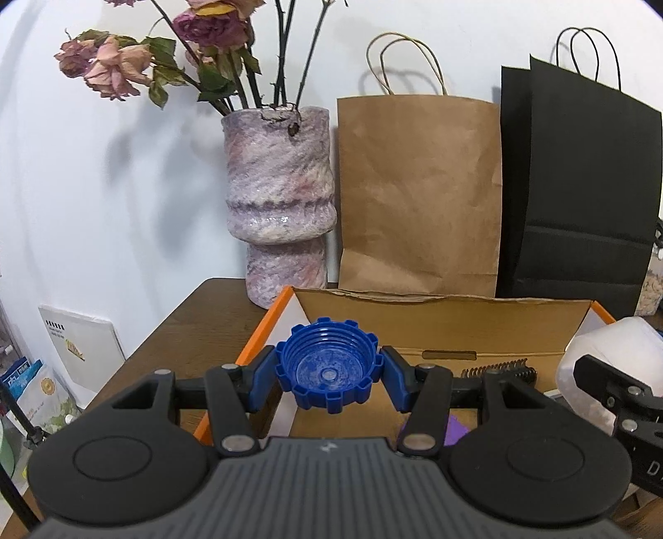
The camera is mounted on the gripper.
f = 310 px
What is the depth value of the open cardboard box at (435, 327)?
1. 28.6 cm
2. 10.2 cm
3. 17.1 cm
4. 6.1 cm

1

The black paper bag at (580, 199) and the blue ridged screw cap at (327, 365): which one is nearer to the camera?
1. the black paper bag
2. the blue ridged screw cap

2

Planning a pinch grasp on the blue ridged screw cap at (327, 365): how wide is it?
1. 2.7 cm
2. 4.7 cm

2

Tell me the distance from the viewpoint to the mottled pink vase at (280, 199).
1. 30.8 cm
2. 64.8 cm
3. 136.3 cm

1

What's the camera depth reading for the brown paper bag at (419, 195)?
1. 34.4 cm
2. 51.0 cm

1

